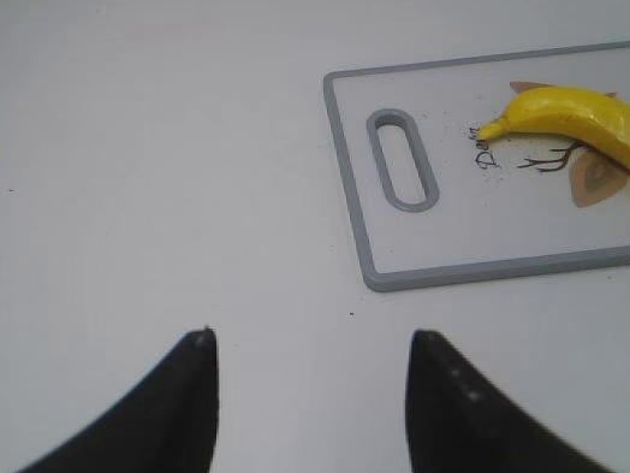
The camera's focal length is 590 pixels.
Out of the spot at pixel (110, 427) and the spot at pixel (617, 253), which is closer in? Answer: the spot at pixel (110, 427)
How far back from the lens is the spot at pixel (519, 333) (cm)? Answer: 37 centimeters
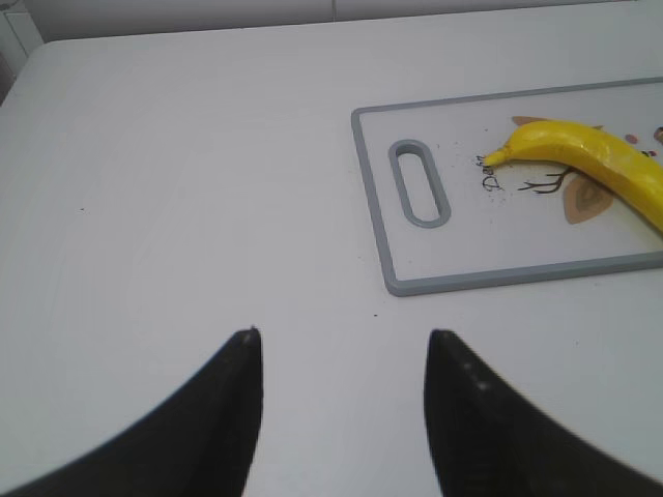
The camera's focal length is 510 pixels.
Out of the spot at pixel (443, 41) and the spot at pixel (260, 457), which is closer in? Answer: the spot at pixel (260, 457)
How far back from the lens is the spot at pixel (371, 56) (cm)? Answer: 60 centimeters
